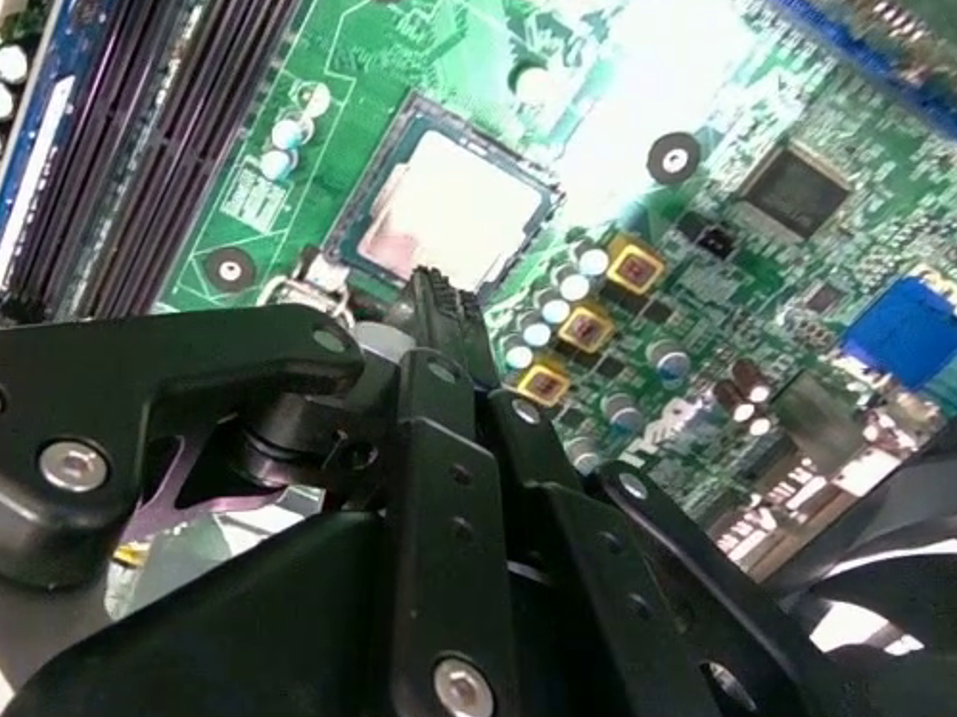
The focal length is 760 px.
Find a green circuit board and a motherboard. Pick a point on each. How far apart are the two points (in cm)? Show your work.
Green circuit board: at (654, 46), depth ≈ 15.9 cm
Motherboard: at (689, 138), depth ≈ 16.8 cm
Gap in the image plane ≈ 2.0 cm
Depth gap = 16.8 − 15.9 = 0.9 cm
Total distance = √(gap in the image plane² + depth gap²) = √(2.0² + 0.9²) = 2.2 cm
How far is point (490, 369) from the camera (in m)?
0.139
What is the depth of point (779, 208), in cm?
17.4
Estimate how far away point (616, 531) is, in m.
0.098
